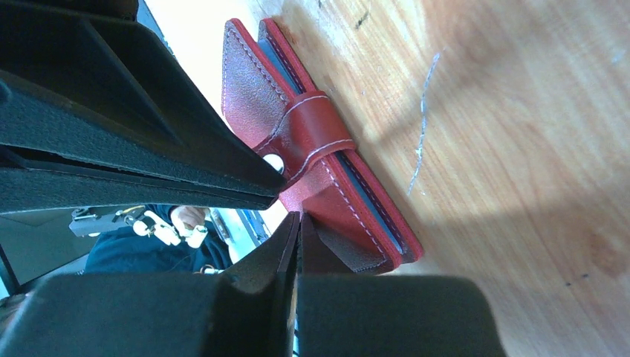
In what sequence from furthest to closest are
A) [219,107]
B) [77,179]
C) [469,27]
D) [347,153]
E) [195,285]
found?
[219,107]
[347,153]
[77,179]
[469,27]
[195,285]

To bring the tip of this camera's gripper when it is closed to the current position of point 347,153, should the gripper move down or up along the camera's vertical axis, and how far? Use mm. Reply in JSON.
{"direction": "up", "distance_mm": 27}

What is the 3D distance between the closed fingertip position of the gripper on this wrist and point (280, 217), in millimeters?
98

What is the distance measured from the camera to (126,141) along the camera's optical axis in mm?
80

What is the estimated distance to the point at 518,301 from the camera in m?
0.079

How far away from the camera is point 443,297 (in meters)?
0.032

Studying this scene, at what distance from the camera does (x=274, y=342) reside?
60mm

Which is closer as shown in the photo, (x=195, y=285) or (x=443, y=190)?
(x=195, y=285)

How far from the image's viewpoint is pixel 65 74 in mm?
93

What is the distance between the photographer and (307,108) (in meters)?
0.103

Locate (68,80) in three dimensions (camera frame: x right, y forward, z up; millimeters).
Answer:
(-70, 91, 28)

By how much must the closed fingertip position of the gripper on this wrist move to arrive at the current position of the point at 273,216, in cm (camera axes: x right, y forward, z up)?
(-2.6, 11.4, -1.3)

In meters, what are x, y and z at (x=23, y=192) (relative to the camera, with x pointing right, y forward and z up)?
(-0.071, 0.078, -0.004)

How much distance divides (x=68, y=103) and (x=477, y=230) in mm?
102

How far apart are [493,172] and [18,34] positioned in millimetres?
120

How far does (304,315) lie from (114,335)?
1.8 centimetres

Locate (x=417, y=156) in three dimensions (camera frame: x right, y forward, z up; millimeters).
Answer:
(29, 87, 6)

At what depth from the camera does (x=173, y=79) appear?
0.113 m

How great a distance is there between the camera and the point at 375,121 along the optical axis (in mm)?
95

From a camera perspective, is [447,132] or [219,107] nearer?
[447,132]

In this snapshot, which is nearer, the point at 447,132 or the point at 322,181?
the point at 447,132

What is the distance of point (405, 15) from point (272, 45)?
61 mm

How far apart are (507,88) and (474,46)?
10mm

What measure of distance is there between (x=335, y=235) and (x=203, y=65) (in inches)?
7.25

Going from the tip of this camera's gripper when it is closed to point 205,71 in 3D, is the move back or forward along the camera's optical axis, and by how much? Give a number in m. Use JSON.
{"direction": "forward", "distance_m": 0.091}

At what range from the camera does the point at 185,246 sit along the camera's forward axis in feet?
3.594

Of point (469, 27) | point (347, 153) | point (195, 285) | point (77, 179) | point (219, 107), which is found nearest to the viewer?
point (195, 285)
